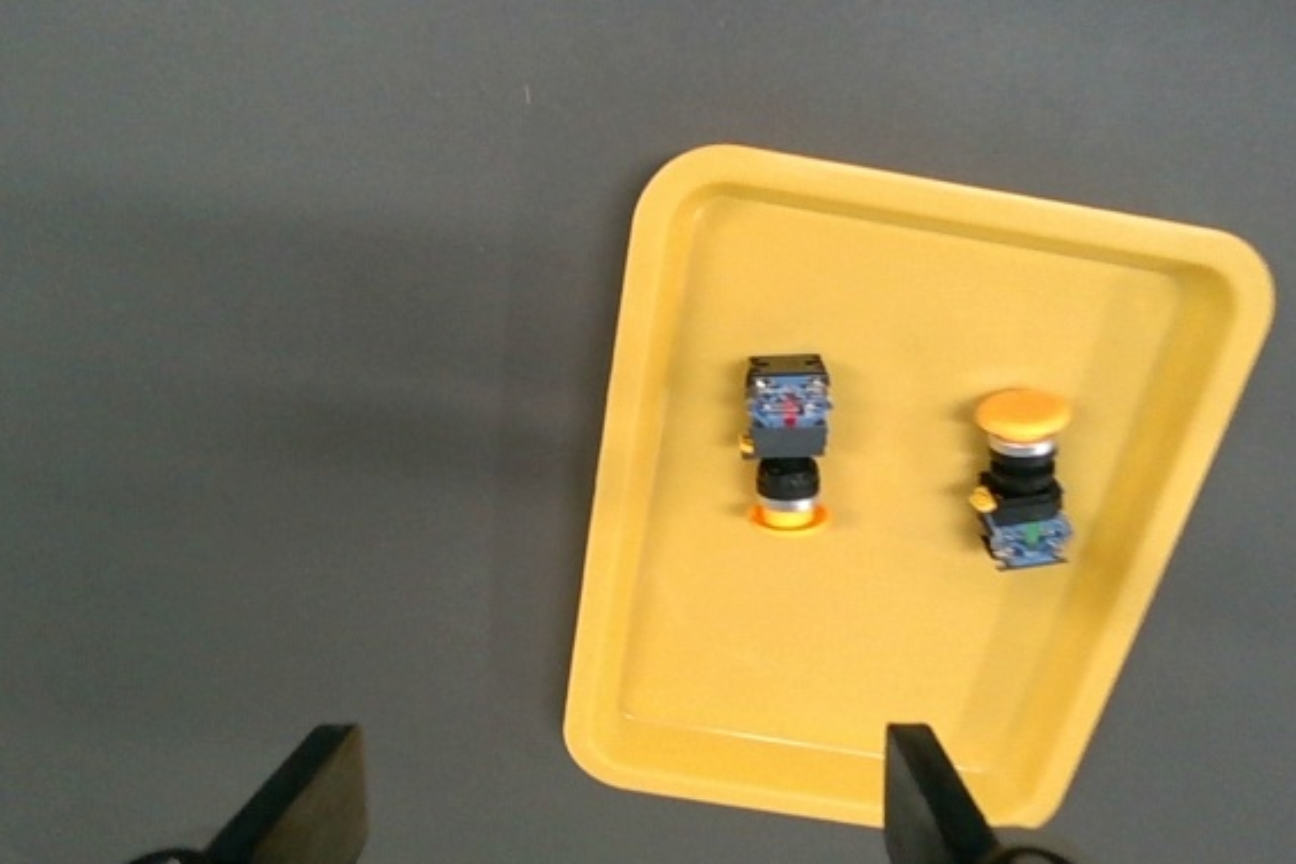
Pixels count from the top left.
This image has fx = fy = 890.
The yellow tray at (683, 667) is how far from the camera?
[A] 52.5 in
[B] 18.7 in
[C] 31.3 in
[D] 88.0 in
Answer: B
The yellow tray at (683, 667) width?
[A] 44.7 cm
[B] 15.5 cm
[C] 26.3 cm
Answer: C
